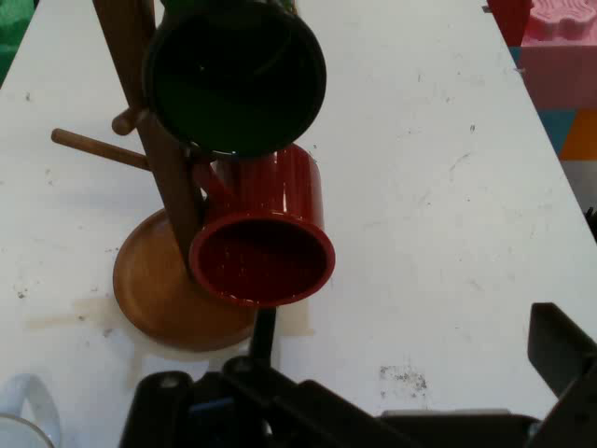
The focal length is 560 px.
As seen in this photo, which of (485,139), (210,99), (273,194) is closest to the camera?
(210,99)

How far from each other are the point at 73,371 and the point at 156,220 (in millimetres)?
141

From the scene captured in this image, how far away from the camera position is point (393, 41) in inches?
26.98

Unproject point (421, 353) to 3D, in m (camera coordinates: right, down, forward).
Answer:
(0.093, 0.099, 0.430)

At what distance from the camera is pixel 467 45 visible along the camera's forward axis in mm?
671

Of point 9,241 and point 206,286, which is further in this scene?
point 9,241

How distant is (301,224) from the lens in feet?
1.179

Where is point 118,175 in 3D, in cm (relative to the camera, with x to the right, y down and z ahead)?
(-18.0, -4.9, 56.8)

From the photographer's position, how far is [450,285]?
467 millimetres

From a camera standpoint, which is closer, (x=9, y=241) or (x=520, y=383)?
(x=520, y=383)

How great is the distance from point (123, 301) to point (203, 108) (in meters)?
0.202

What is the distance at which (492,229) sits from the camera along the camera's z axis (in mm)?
500

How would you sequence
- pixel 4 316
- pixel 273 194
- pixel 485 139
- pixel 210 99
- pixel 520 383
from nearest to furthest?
pixel 210 99
pixel 273 194
pixel 520 383
pixel 4 316
pixel 485 139

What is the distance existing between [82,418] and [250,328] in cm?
13.7

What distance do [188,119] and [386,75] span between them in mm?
392

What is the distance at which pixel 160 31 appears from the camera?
25.4 centimetres

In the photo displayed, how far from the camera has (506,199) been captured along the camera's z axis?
1.708 feet

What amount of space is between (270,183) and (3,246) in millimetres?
292

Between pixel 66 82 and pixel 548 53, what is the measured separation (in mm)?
864

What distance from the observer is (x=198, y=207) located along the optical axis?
398 mm

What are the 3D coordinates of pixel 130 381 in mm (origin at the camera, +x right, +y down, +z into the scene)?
(-128, 120, 432)

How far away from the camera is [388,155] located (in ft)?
1.856

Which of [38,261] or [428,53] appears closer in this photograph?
[38,261]
